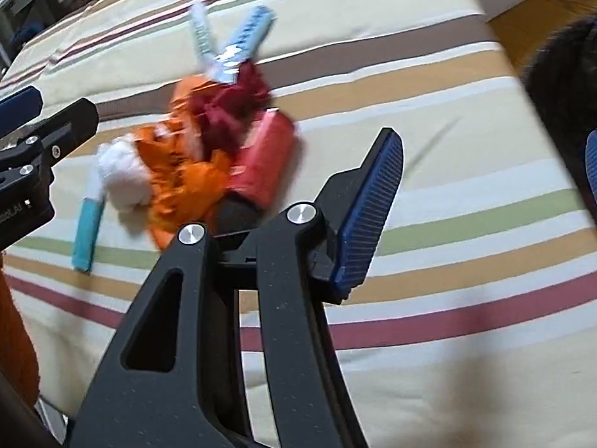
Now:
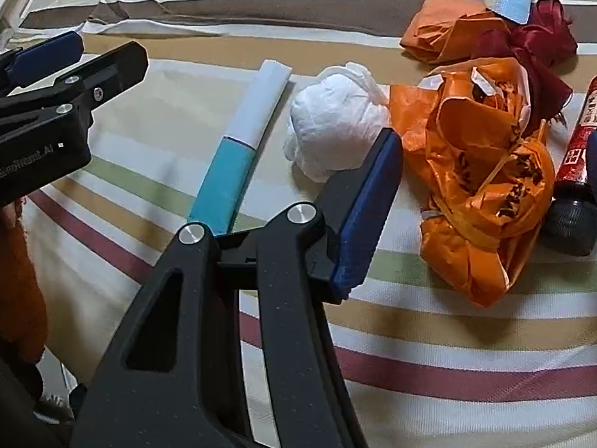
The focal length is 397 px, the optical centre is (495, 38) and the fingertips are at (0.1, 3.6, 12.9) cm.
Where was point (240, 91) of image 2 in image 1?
[88, 169]
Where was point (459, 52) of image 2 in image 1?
[189, 115]
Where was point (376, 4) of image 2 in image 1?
[165, 90]
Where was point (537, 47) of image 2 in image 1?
[225, 101]
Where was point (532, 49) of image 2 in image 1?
[220, 103]
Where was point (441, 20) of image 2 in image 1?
[182, 94]
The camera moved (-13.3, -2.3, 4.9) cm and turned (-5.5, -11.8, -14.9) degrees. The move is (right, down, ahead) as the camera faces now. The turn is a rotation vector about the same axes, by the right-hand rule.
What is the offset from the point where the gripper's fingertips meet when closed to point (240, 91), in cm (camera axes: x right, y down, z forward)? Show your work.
Same point in image 1: (88, 169)
Lens distortion: too large to triangulate
Depth ≈ 17.1 cm
Right of the camera ≈ -13.1 cm
Down from the camera ≈ 2.8 cm
Offset = (right, down, depth) − fingertips = (-13.1, 2.8, 17.1) − (0.1, 3.6, 12.9) = (-13.2, -0.8, 4.2) cm
Is that point where the fingertips would close? no
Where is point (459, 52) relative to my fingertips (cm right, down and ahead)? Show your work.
Same point in image 1: (189, 115)
Lens distortion: too large to triangulate
Depth ≈ 18.4 cm
Right of the camera = (x − centre x) × depth ÷ focal length = (459 − 495) × 18.4 ÷ 397 = -1.7 cm
Down from the camera = (y − centre y) × depth ÷ focal length = (52 − 38) × 18.4 ÷ 397 = 0.6 cm
Offset = (right, down, depth) − fingertips = (-1.7, 0.6, 18.4) − (0.1, 3.6, 12.9) = (-1.8, -3.0, 5.5) cm
Is that point where the fingertips would close? no
